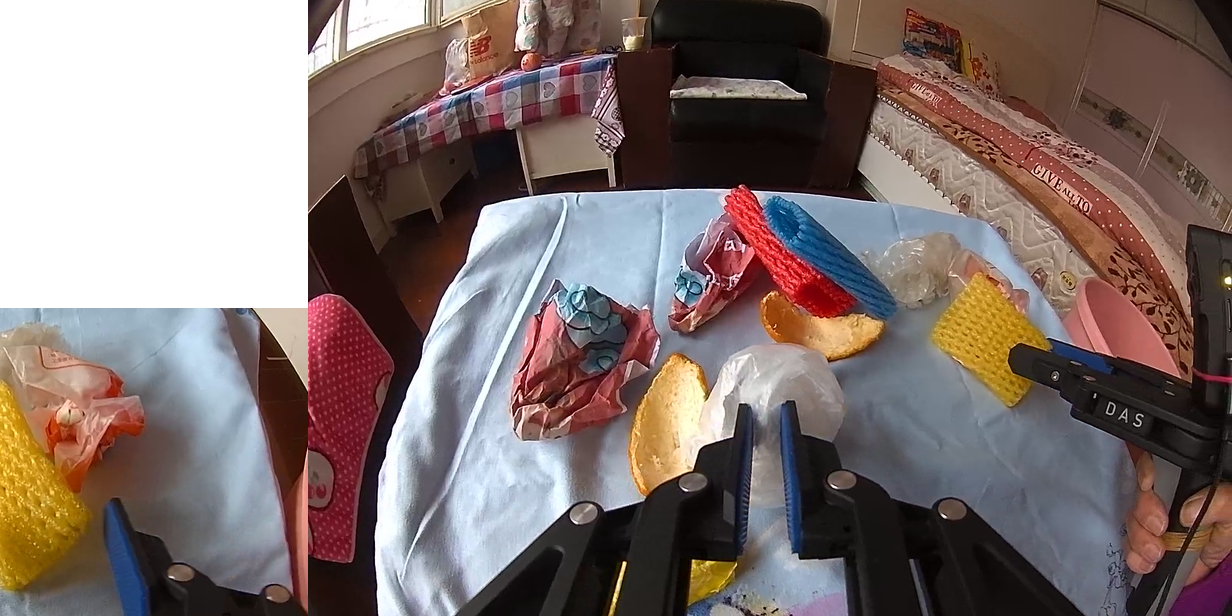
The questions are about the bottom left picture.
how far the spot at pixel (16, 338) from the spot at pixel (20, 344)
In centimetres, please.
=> 0.5 cm
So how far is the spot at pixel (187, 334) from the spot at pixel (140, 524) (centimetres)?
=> 13.4 cm
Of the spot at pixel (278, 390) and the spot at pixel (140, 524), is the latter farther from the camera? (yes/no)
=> no
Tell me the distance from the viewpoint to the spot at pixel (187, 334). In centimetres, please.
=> 22.0 cm
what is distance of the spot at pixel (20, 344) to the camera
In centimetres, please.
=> 16.1 cm
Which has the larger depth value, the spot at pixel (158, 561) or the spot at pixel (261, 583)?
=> the spot at pixel (261, 583)
